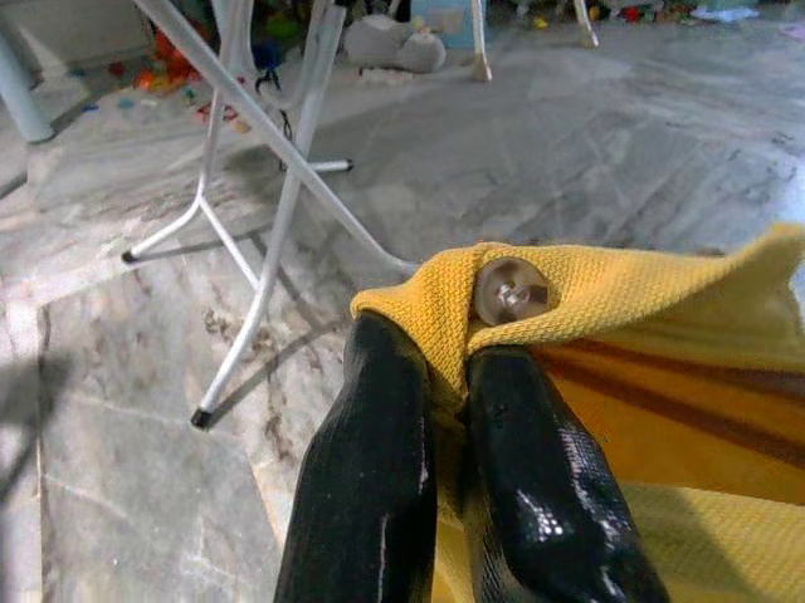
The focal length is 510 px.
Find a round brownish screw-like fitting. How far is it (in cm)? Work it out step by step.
Location: (510, 294)
Opposite edges: (473, 297), (546, 280)
Span in the image = √((546 - 473)² + (297 - 280)²) = 75 px
Real span ≈ 1.2 cm
Distance from the camera = focal length × real span / span in the image = 510 × 1.2 / 75 = 8.2 cm
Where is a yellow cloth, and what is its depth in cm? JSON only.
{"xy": [649, 342], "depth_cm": 9.7}
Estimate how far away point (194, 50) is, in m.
0.576
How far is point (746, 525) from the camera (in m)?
0.074
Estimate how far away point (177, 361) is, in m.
0.961
